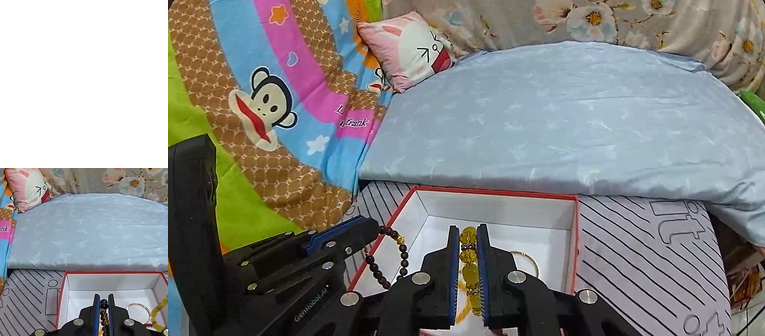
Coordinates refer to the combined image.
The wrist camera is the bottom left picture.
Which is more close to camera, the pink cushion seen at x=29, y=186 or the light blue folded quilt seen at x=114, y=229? the light blue folded quilt
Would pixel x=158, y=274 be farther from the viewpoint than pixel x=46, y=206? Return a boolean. false
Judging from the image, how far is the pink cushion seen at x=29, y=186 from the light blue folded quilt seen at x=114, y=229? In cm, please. 61.4 cm
